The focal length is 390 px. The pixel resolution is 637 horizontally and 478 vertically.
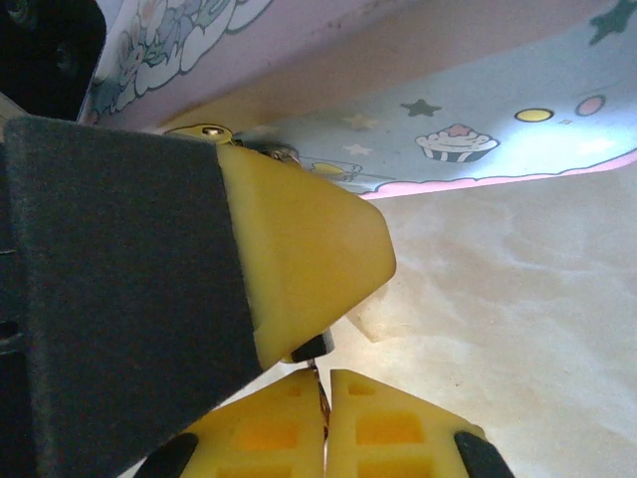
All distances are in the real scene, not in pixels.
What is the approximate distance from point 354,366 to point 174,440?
0.283 ft

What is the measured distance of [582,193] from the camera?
0.353 ft

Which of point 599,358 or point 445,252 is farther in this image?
point 445,252

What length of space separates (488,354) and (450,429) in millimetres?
57

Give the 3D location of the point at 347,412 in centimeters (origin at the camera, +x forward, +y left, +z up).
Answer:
(7.0, -0.5, -3.1)

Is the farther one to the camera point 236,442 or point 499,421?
point 499,421

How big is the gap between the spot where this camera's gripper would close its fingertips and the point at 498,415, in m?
0.055

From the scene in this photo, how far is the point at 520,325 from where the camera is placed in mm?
111

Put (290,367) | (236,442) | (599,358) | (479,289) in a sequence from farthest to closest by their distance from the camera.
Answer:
(290,367) > (479,289) > (599,358) > (236,442)

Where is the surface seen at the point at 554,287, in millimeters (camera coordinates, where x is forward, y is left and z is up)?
(108, -65, -12)

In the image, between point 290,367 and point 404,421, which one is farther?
point 290,367

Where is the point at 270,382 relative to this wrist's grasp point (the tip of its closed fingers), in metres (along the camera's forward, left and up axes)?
(0.067, 0.020, -0.022)

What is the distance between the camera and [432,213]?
13.3 centimetres

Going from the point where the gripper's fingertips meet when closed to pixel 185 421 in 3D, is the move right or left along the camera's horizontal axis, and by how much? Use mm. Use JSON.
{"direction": "left", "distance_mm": 18}

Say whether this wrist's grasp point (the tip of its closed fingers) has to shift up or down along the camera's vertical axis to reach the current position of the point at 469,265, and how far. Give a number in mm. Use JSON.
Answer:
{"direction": "up", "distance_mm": 28}

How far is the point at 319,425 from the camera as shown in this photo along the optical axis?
66 millimetres

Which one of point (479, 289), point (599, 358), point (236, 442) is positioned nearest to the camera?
point (236, 442)

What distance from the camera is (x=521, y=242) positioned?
115 millimetres

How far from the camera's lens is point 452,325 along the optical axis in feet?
0.400

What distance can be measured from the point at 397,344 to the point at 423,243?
3.5 centimetres

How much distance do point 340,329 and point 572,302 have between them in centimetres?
7.4

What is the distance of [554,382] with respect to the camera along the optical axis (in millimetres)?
104

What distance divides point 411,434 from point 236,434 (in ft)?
0.097

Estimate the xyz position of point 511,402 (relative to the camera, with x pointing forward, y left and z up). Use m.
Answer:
(0.109, -0.054, -0.045)

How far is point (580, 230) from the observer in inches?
4.19

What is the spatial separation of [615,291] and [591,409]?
0.101 ft

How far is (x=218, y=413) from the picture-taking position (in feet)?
0.229
